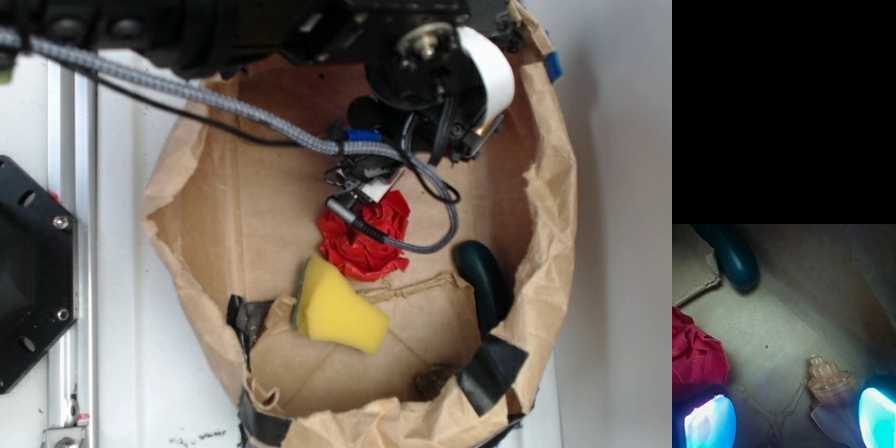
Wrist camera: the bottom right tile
Can I get the width of the shell seen at (831, 385)?
2.7 centimeters

I'd like the distance from the camera to the shell seen at (831, 385).
9.5 centimeters

